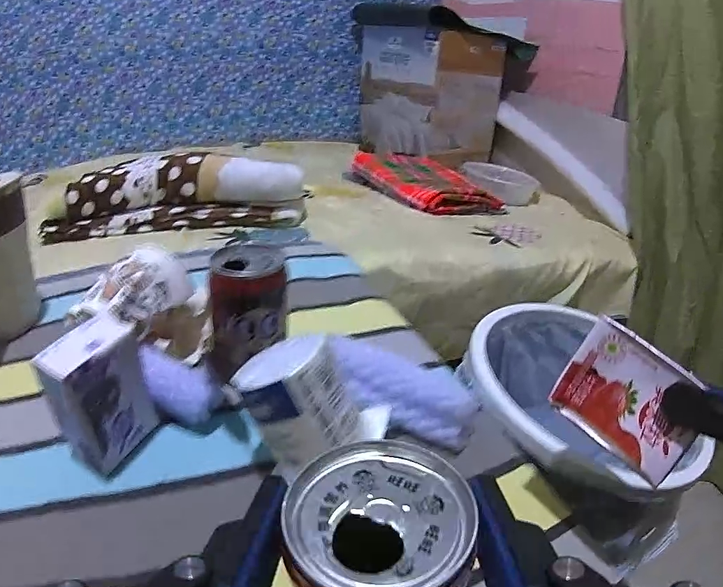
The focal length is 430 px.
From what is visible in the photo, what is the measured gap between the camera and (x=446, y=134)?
127.2 centimetres

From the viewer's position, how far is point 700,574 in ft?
1.92

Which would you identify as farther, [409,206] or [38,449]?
[409,206]

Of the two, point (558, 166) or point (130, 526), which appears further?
point (558, 166)

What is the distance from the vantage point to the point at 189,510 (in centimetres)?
18.5

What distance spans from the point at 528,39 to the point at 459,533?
1671 mm

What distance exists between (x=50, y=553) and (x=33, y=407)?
0.403 feet

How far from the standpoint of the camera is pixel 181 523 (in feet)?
0.58

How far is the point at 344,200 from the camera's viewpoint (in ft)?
3.10

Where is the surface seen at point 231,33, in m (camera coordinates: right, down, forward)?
(-0.421, -0.876, 1.189)

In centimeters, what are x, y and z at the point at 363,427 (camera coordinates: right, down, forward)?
(0.1, 6.6, 20.6)

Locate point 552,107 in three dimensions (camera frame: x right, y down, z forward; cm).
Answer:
(59.3, -62.3, 119.9)

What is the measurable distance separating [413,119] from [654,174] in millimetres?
723

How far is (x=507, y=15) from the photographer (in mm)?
1339

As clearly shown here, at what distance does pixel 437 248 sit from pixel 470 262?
0.205 ft

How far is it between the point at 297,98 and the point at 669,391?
1506mm

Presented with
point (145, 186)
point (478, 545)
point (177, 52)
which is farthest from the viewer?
point (177, 52)

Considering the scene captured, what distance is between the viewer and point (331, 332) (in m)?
0.34

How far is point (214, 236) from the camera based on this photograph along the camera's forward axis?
697mm

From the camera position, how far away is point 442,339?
733 mm

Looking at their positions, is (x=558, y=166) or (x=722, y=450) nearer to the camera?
(x=722, y=450)

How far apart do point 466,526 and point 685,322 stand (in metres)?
1.09

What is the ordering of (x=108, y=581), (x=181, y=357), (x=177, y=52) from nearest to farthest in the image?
(x=108, y=581) < (x=181, y=357) < (x=177, y=52)
